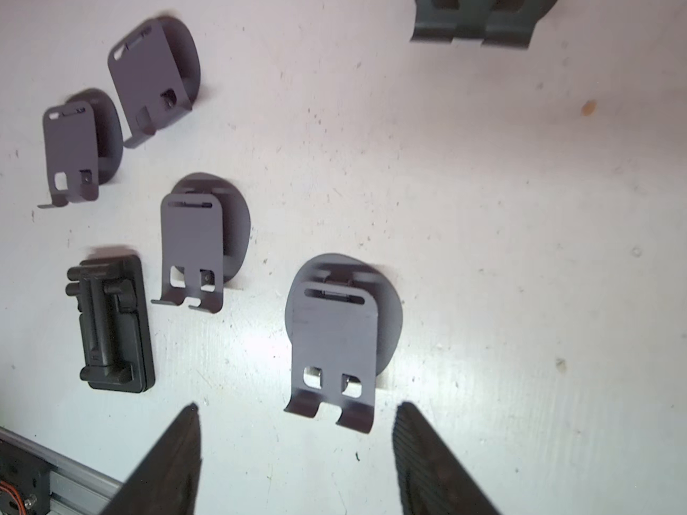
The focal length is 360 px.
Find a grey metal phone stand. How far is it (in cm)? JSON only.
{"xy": [344, 308], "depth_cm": 24.0}
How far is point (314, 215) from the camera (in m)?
0.262
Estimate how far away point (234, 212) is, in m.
0.285
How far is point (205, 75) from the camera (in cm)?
28.8
